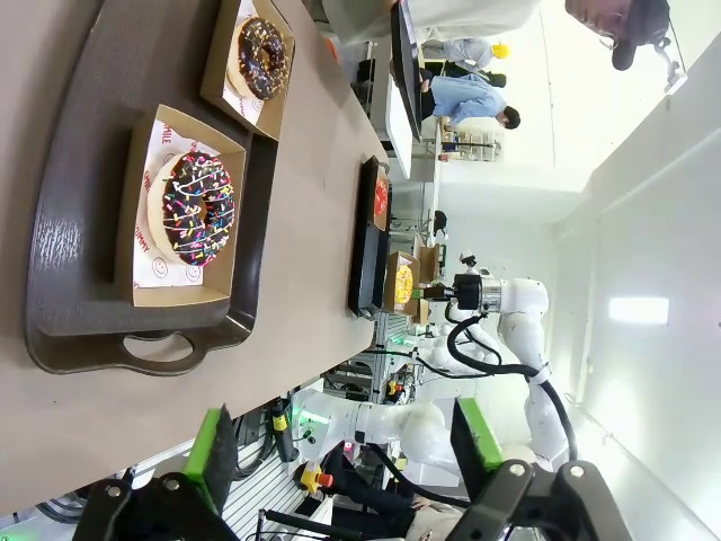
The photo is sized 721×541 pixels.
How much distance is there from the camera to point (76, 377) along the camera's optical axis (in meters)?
0.24

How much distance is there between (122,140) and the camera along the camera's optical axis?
265 mm

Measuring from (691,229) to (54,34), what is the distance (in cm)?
296.1

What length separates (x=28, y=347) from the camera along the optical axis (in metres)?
0.19

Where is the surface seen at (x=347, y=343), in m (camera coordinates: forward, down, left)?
(0.989, 0.157, 0.013)

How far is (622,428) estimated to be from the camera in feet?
8.62

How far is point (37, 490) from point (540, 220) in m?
5.11

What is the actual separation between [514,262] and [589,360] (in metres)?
1.53

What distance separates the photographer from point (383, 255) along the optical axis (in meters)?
1.17

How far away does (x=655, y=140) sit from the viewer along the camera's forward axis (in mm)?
2394

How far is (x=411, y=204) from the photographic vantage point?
422.3cm

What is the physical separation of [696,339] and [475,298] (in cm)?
200.0

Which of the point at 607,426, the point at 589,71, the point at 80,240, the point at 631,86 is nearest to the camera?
the point at 80,240

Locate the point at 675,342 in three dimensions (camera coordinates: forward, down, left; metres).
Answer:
(2.075, 0.416, -2.119)

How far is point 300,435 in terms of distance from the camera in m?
1.05

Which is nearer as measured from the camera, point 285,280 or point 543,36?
point 285,280

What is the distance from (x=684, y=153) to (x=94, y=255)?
303.9 centimetres

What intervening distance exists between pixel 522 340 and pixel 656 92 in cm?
417.0

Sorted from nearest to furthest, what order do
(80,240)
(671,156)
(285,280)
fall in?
(80,240), (285,280), (671,156)

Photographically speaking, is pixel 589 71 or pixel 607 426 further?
pixel 589 71

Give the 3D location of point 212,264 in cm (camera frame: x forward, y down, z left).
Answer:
(37.7, -1.4, 13.5)

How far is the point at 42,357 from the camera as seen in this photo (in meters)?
0.20

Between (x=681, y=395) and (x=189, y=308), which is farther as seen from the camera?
(x=681, y=395)
